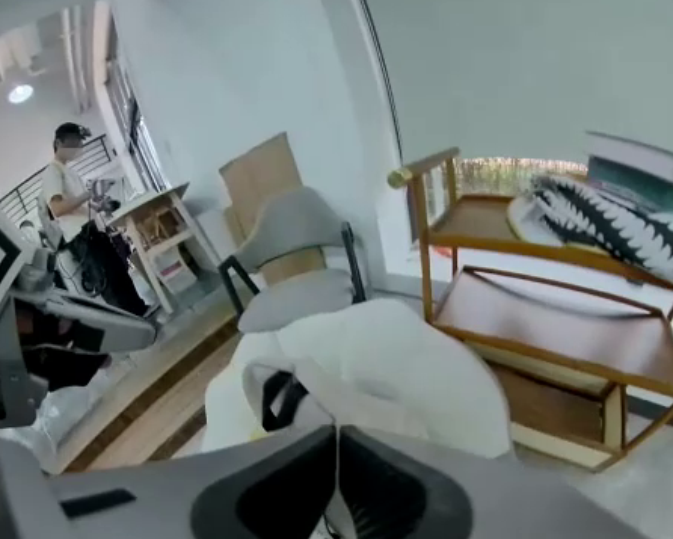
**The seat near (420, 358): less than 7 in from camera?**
No.

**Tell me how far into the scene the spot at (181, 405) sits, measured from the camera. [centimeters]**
91.5 cm.

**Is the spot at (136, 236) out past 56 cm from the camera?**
Yes.

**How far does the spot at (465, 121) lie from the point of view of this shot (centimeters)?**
65.1 cm.

